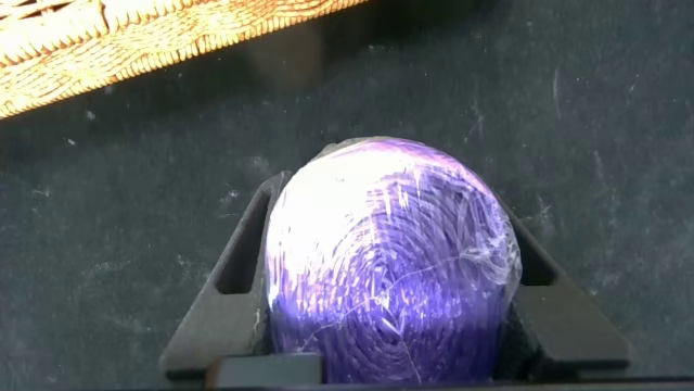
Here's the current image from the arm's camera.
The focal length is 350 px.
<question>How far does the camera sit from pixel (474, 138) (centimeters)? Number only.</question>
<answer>18.1</answer>
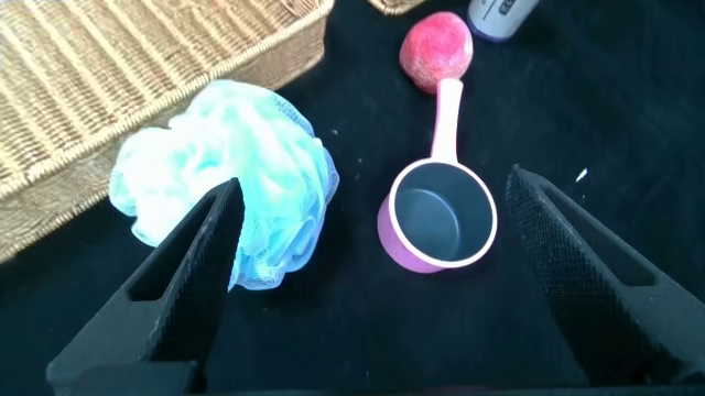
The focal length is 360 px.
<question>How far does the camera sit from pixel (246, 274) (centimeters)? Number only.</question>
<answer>21.8</answer>
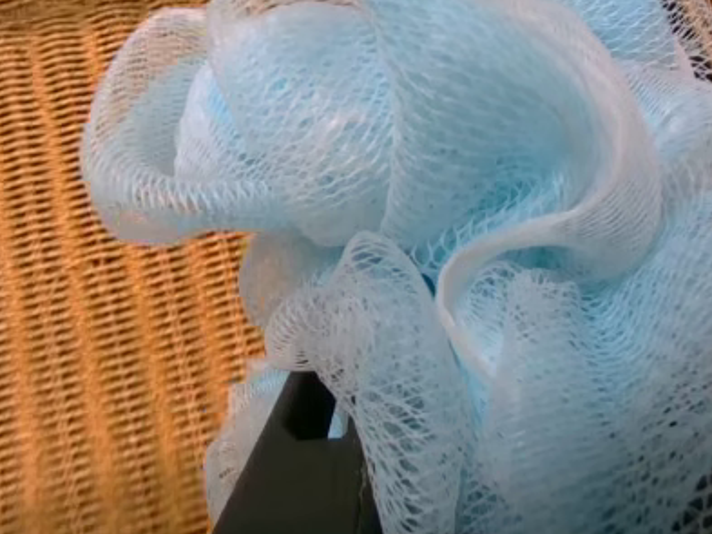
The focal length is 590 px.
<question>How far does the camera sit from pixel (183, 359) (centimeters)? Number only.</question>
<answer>28.6</answer>
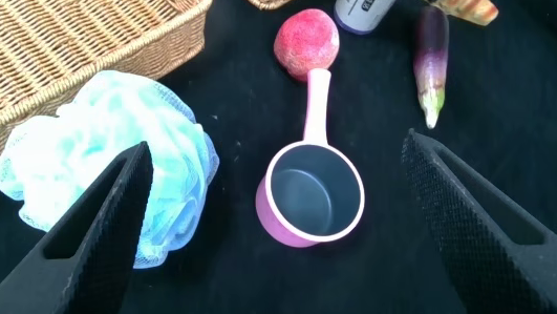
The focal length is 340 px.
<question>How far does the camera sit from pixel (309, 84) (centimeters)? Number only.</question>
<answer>32.2</answer>
